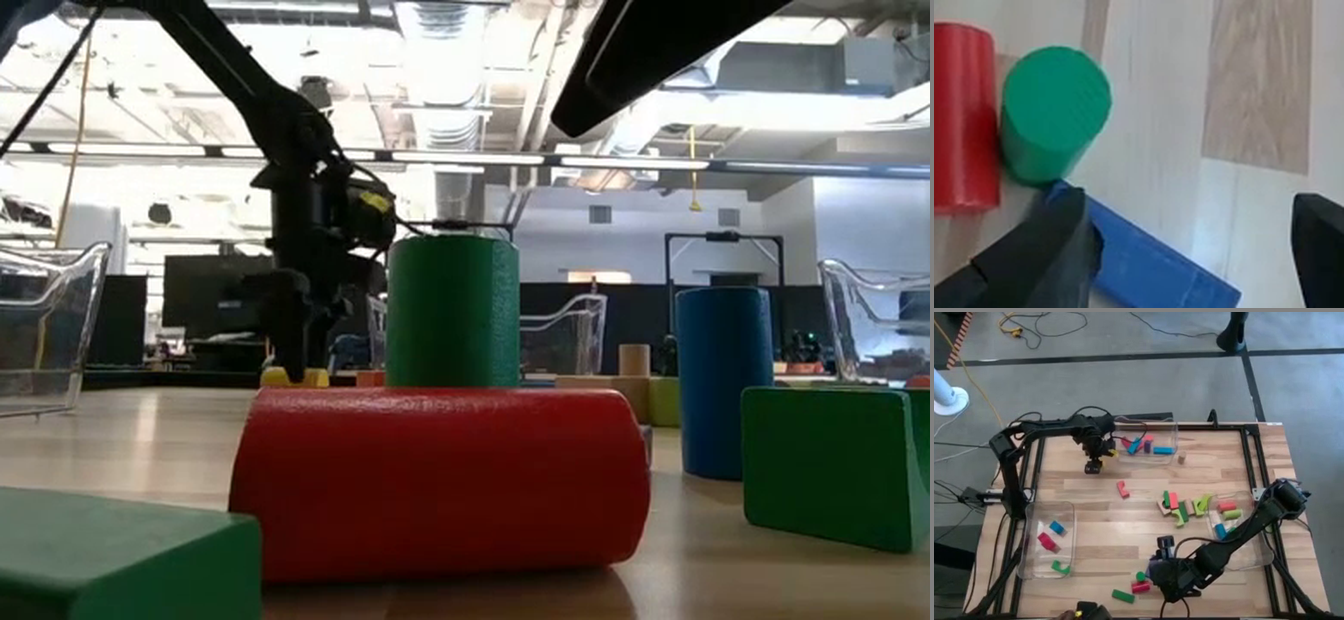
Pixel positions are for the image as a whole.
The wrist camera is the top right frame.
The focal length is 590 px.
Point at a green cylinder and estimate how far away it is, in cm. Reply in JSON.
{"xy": [1055, 112], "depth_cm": 15.8}
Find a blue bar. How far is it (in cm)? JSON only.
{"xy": [1141, 272], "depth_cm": 19.5}
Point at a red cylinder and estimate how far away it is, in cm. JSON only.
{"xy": [950, 116], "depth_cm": 18.3}
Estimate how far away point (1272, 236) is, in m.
0.225
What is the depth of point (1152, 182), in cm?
22.0
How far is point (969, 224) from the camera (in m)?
0.200
